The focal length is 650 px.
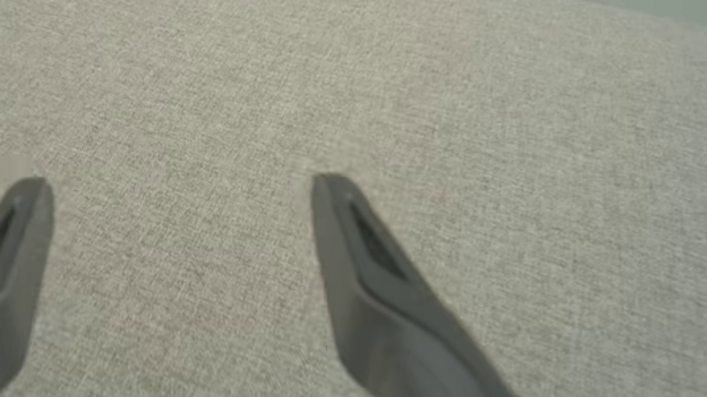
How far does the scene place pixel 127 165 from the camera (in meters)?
0.210

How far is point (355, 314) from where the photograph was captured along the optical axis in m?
0.089

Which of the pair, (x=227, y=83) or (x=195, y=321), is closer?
(x=195, y=321)

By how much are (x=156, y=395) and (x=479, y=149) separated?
5.63 inches

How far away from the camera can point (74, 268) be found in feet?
0.592

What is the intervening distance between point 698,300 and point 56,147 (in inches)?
7.99

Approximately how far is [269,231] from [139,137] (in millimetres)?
59

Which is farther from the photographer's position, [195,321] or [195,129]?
[195,129]

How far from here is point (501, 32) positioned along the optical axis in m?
0.318

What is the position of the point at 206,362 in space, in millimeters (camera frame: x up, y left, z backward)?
(-44, 38, -173)

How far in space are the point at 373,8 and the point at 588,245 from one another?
14.6 centimetres

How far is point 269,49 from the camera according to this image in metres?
0.271

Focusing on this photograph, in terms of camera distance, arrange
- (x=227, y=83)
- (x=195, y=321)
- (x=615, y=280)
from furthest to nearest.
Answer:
(x=227, y=83) → (x=615, y=280) → (x=195, y=321)

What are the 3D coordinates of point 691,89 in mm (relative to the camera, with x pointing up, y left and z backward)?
(46, -135, -311)

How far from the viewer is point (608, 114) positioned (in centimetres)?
28.3

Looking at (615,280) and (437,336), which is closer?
(437,336)

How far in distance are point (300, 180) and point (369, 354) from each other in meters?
0.137

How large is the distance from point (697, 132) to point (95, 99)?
226mm

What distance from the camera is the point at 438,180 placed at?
235mm

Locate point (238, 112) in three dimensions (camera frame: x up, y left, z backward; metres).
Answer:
(0.031, 0.041, -0.239)

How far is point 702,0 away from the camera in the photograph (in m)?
0.718

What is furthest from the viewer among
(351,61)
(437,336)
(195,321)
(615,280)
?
(351,61)

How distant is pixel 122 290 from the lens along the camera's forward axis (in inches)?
7.08
